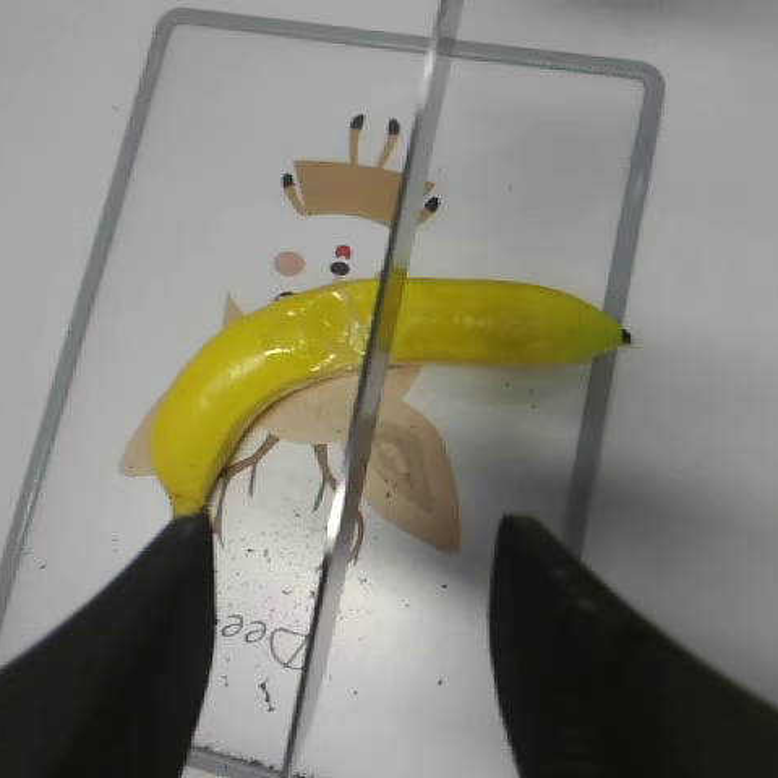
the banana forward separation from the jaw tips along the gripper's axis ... 17cm
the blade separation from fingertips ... 19cm
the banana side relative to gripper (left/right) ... left
